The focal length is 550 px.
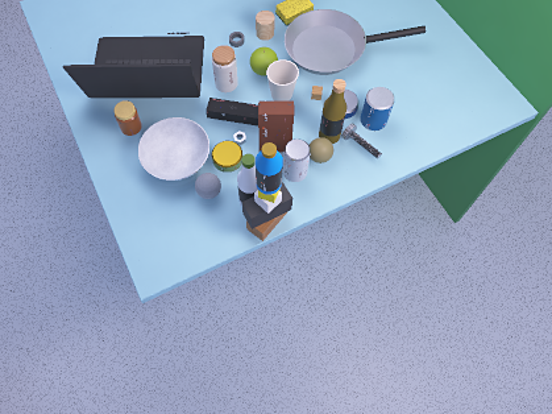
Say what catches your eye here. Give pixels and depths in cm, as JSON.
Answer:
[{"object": "laptop", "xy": [142, 75], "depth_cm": 142.9}, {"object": "cylinder", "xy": [265, 25], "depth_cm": 162.2}, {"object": "ball", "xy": [320, 150], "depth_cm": 144.7}]

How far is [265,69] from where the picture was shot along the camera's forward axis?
1.572m

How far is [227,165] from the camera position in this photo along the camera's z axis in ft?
4.780

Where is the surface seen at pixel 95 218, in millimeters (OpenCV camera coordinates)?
(-767, 46, 2247)

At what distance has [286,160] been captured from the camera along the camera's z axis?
1391mm

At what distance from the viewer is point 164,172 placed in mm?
1475

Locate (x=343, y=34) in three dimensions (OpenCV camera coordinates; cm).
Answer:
(20.1, -52.9, 168.7)

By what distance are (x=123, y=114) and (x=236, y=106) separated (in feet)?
1.041

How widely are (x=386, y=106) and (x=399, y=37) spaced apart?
0.302 metres

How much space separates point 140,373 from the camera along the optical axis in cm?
199.5

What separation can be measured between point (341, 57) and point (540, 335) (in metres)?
1.260

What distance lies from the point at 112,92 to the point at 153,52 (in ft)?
0.663

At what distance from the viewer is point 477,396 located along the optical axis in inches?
78.87

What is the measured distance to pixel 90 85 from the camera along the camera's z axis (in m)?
1.485

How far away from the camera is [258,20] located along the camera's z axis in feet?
5.324
